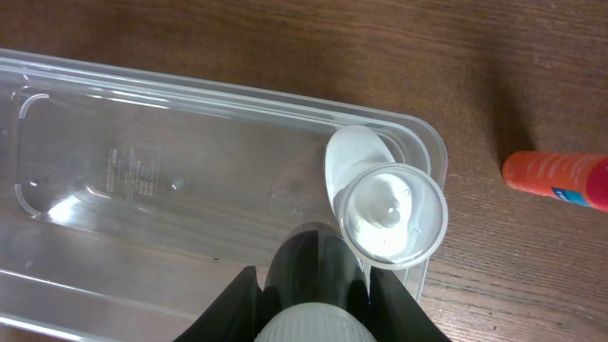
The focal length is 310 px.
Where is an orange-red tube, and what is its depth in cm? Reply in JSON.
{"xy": [561, 180], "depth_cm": 16.4}
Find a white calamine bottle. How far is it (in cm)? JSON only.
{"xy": [393, 211], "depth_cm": 15.0}
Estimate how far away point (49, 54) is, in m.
0.244
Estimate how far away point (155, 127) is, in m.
0.240
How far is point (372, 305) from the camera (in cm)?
8.3
